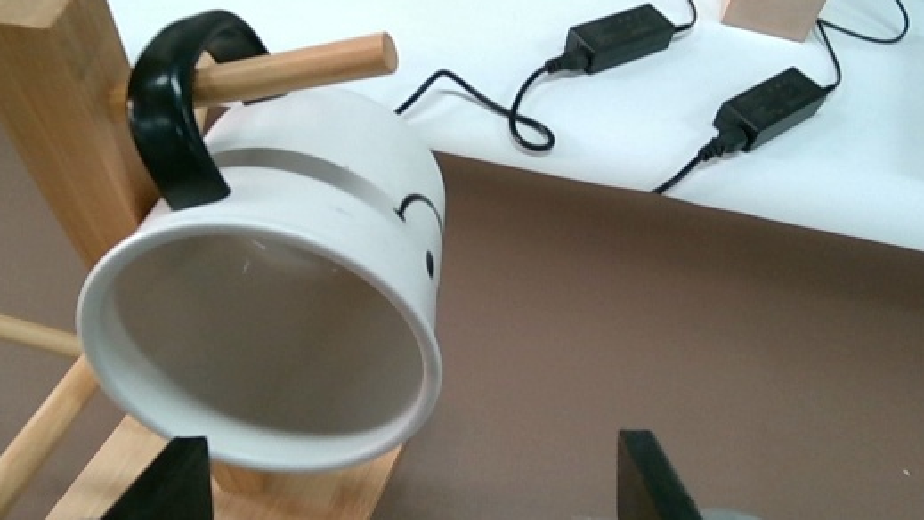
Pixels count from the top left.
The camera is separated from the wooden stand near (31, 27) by 148 millimetres.
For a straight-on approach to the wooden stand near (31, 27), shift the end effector 83 millimetres left and 98 millimetres up.
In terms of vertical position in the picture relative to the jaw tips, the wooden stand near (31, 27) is further up.
